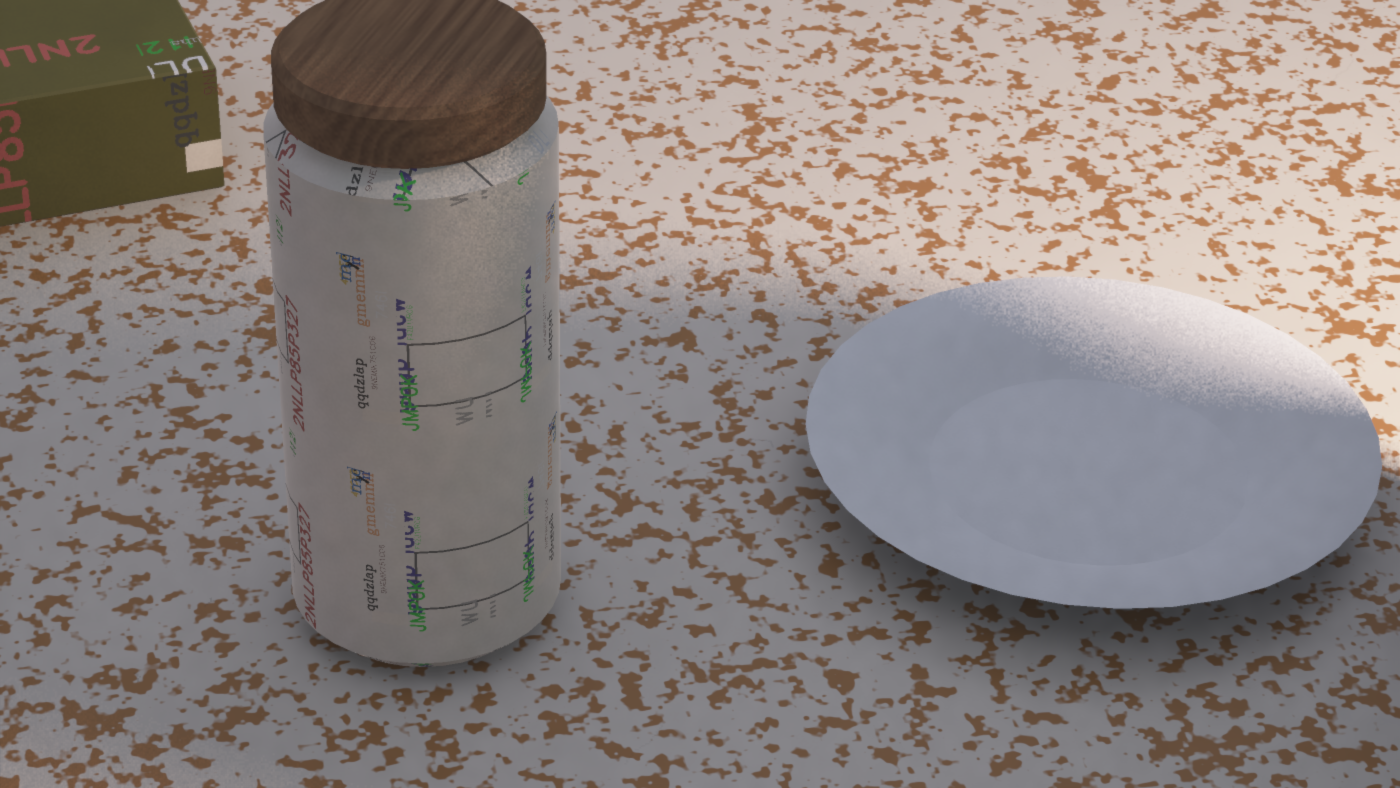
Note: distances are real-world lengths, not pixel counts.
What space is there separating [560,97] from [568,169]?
43 mm

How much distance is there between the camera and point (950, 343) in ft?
2.893

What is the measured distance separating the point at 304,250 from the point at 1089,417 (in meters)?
0.242

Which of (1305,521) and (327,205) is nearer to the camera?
(327,205)

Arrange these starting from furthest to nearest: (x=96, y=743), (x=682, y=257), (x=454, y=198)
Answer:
(x=682, y=257)
(x=96, y=743)
(x=454, y=198)

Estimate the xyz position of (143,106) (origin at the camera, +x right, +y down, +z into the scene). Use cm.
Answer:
(-15.8, -8.2, 93.8)

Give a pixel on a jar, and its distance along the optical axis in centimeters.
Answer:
(417, 323), 72.2 centimeters

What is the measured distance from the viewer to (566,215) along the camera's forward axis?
95.4 centimetres

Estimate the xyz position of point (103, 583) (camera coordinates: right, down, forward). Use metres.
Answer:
(-0.146, 0.046, 0.808)

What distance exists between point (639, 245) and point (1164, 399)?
6.34 inches

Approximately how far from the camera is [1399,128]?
100.5 cm

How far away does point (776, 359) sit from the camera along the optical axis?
35.22 inches

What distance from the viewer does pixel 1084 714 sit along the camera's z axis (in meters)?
0.774

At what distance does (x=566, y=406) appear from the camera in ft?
2.868

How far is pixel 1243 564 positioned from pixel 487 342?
0.200 metres

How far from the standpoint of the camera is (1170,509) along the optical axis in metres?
0.835

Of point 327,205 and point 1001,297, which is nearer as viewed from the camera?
point 327,205

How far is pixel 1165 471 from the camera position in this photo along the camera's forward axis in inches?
33.40
